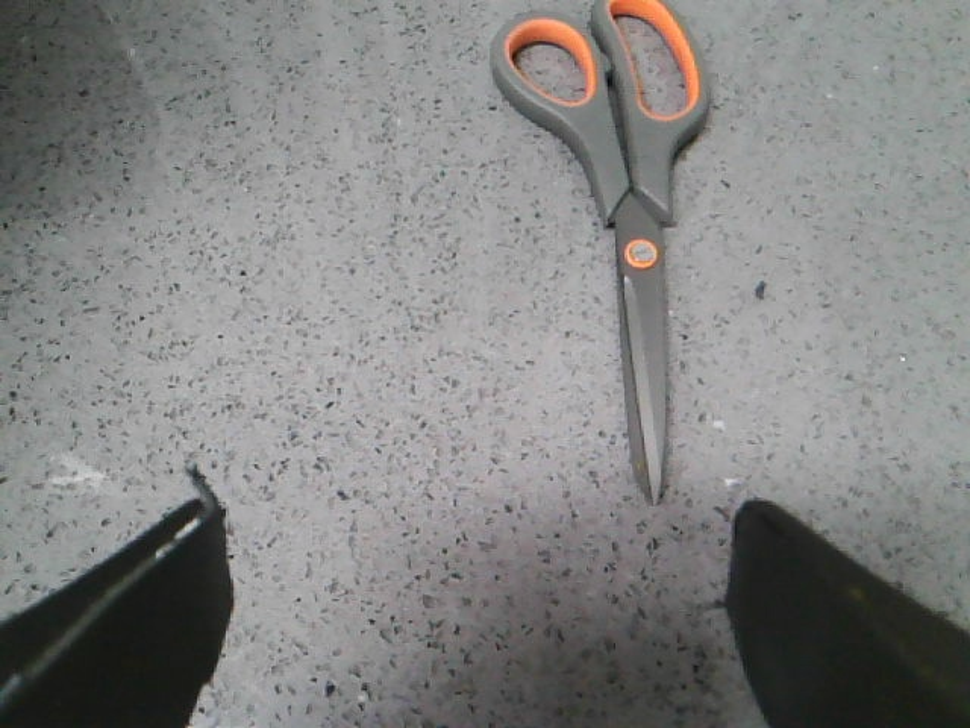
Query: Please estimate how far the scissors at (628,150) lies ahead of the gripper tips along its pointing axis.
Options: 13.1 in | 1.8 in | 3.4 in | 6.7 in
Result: 6.7 in
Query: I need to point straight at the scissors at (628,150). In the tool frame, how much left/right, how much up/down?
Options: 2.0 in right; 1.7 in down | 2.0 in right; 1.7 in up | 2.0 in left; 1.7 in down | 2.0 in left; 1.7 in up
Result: 2.0 in right; 1.7 in up
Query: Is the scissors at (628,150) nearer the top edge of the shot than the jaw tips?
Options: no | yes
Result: yes
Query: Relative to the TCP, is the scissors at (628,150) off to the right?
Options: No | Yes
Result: Yes
